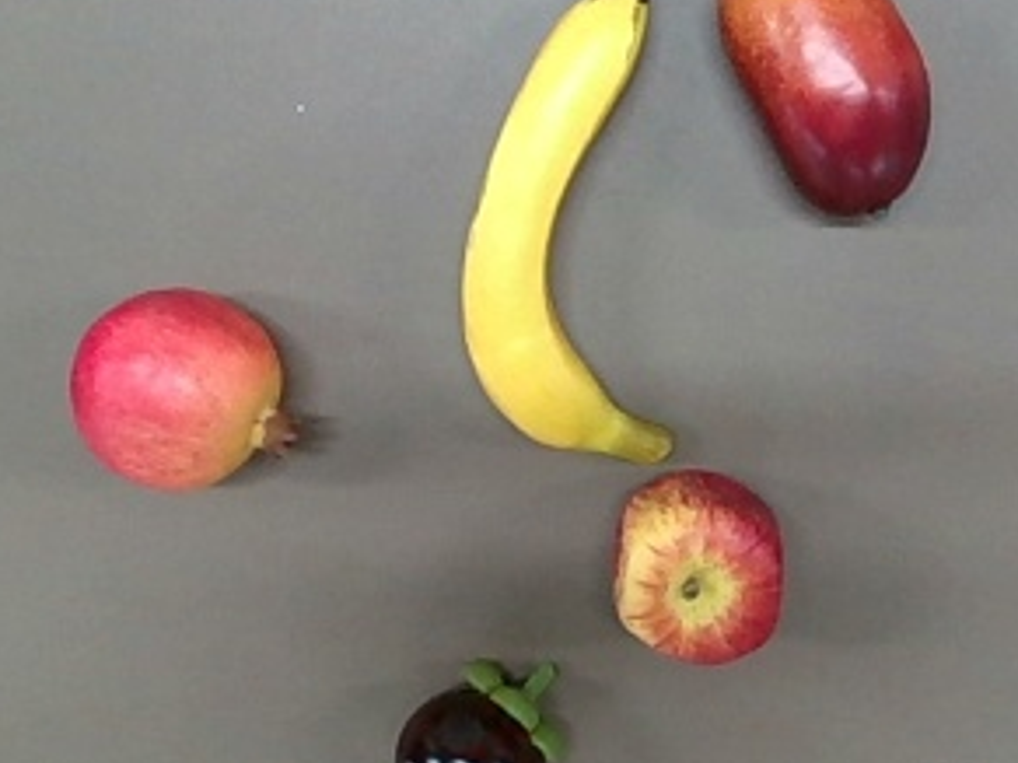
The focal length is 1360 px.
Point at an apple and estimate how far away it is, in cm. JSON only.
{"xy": [694, 544], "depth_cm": 51.0}
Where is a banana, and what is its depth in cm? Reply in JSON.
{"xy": [540, 379], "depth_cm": 52.7}
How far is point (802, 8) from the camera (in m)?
0.485
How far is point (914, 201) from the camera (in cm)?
54.5
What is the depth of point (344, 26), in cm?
54.4
